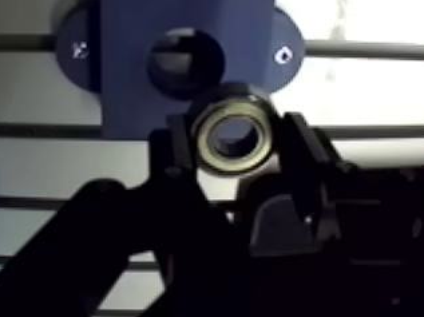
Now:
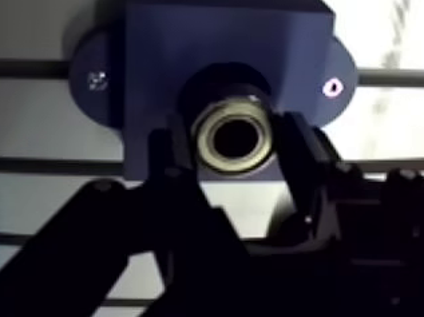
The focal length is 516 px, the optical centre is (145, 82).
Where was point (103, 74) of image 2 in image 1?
[84, 44]
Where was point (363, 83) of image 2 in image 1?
[310, 53]
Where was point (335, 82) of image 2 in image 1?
[285, 51]
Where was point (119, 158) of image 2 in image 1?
[99, 122]
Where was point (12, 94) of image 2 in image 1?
[7, 66]
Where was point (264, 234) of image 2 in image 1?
[233, 196]
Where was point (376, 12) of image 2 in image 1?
out of view
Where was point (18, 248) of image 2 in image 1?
[13, 209]
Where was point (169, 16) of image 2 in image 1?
out of view
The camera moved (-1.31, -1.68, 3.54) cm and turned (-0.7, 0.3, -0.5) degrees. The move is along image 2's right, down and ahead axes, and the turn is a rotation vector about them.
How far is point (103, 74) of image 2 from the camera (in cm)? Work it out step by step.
In image 1: (84, 44)
Lens distortion: small
Without the rotation = (84, 44) rotated by (0.7, -0.3, 0.5) degrees = (82, 37)
Shift in y = 37 - 74 = -37 px
Pixels from centre = 37 - 82 = -45 px
Depth = (focal length * move down - pixels from centre * move ahead) / shift = (516 * (-1.68) - (-45) * 3.54) / (-37) = (-866.88 - (-159.3)) / (-37) = -707.58 / (-37) = 19.1 cm
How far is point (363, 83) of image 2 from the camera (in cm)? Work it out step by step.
In image 1: (310, 53)
Lens distortion: too large to triangulate
Depth ≈ 21.5 cm
